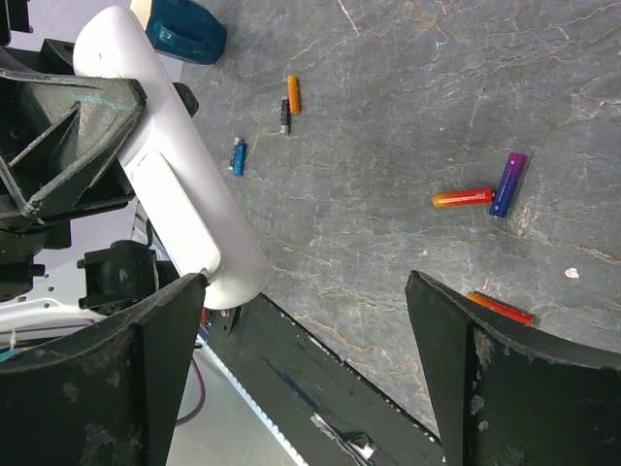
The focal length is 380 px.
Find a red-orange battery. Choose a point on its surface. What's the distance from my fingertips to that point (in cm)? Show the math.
Where the fingertips would meet: pixel (303, 280), depth: about 14.9 cm
Red-orange battery: pixel (483, 194), depth: about 25.8 cm
Ahead = object depth - fingertip depth = 25.8 - 14.9 = 10.9 cm
Right of the fingertips: about 12.2 cm
Down from the fingertips: about -4.5 cm
Straight-line distance = sqrt(ahead^2 + right^2 + down^2) = sqrt(10.9^2 + 12.2^2 + (-4.5)^2) = 17.0 cm
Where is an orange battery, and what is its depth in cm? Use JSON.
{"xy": [292, 82], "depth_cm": 41.6}
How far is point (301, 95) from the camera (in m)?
0.415
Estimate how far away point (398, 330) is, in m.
0.312
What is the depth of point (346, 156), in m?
0.363
